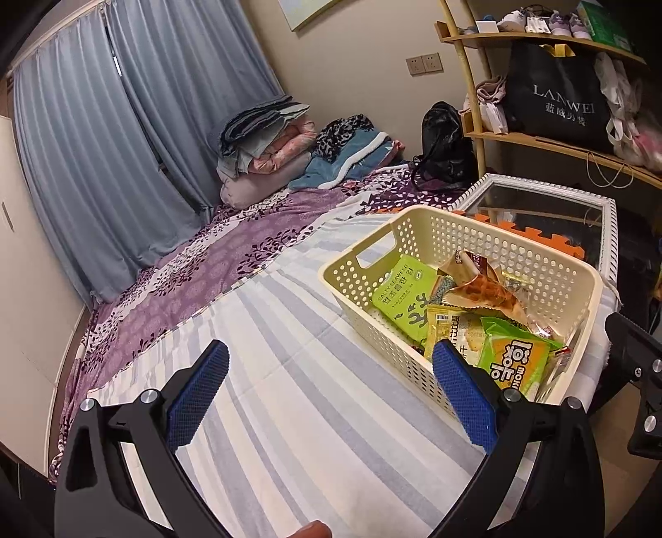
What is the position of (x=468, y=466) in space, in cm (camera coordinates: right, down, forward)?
(13.3, 18.4, 16.0)

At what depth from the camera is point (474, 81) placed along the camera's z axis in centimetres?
62.3

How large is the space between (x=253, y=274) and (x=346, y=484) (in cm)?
67.5

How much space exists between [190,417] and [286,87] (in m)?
2.013

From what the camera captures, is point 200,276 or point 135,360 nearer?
point 135,360

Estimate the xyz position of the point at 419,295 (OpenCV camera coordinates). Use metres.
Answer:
(0.111, 0.029, 0.296)

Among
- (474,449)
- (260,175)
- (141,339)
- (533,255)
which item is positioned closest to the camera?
(474,449)

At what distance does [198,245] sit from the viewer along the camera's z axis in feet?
4.021

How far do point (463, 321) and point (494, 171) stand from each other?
38.12 inches

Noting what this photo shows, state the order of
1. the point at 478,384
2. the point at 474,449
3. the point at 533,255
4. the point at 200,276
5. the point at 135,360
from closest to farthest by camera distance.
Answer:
the point at 478,384
the point at 474,449
the point at 533,255
the point at 135,360
the point at 200,276

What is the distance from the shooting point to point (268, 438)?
26.3 cm

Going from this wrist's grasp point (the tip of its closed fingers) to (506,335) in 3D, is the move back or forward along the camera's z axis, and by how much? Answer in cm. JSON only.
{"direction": "forward", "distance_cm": 2.5}

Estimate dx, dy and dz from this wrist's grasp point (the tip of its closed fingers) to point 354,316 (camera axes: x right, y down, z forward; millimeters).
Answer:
(30, 16, 152)

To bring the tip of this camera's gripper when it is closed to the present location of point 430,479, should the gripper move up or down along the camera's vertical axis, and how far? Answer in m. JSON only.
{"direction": "down", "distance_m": 0.162}

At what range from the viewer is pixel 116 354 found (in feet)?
2.272

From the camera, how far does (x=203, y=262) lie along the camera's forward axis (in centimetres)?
102.4

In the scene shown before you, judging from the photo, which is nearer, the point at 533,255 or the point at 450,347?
the point at 450,347

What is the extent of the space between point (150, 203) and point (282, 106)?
37.27 inches

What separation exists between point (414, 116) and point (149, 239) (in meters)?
1.625

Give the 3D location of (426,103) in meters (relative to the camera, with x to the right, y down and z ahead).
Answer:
(0.443, -0.755, 0.903)

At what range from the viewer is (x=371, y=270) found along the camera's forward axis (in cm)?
34.9

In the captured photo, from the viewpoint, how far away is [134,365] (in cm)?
58.7

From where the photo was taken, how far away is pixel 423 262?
39.7cm

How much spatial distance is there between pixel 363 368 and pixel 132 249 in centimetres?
154.6

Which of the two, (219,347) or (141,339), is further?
(141,339)

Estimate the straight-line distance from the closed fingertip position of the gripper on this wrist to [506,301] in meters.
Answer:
0.160

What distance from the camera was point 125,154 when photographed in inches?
39.63
